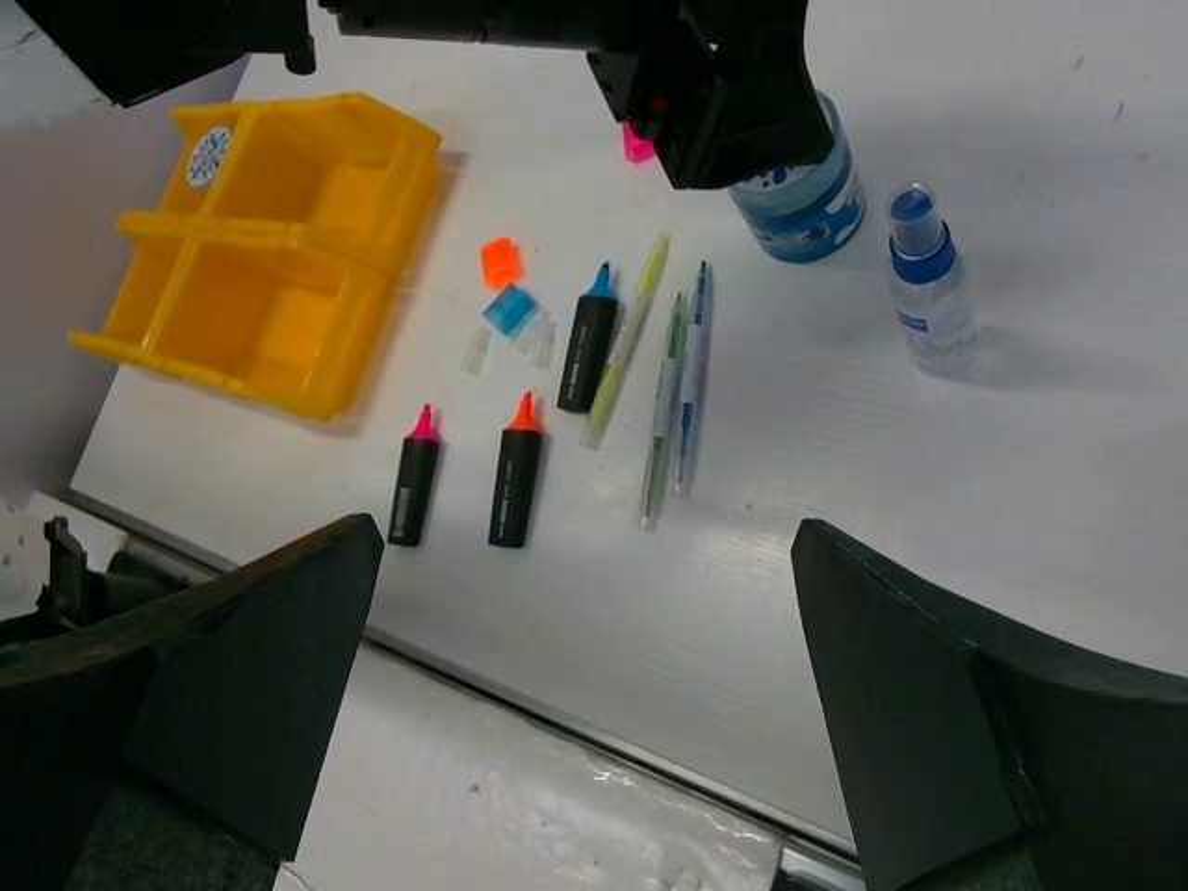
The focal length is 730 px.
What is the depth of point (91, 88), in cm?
21.7
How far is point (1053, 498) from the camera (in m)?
0.32
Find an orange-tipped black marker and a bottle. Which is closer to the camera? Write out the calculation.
Orange-tipped black marker: pixel (522, 444), depth ≈ 45.3 cm
Bottle: pixel (934, 310), depth ≈ 29.9 cm
Depths: 29.9 < 45.3
Closer: bottle
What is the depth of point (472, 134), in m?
0.58
